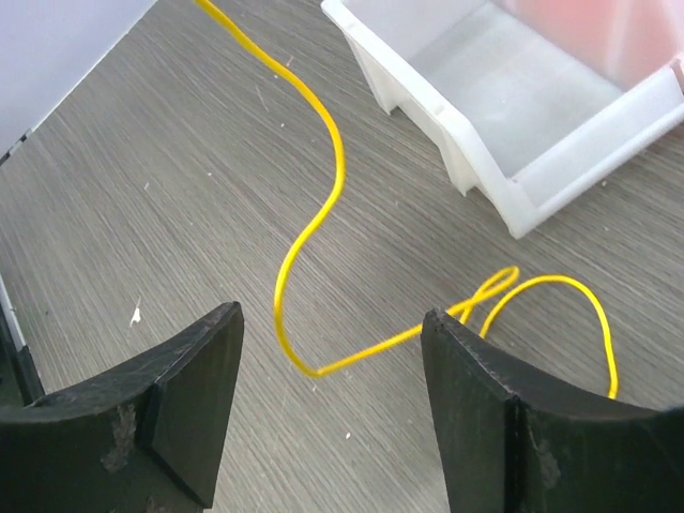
- measured distance the point at (72, 285) to the point at (531, 118) (meters): 0.39
- camera-to-point at (407, 220) distance (meters): 0.30
- closest between the point at (72, 285) and the point at (323, 215): point at (323, 215)
- shallower of the point at (257, 118) and the point at (531, 118): point at (531, 118)
- the point at (262, 278) rearward offset from the point at (385, 464) (meters): 0.08
- the point at (262, 278)–the point at (257, 118) distance (meters): 0.15
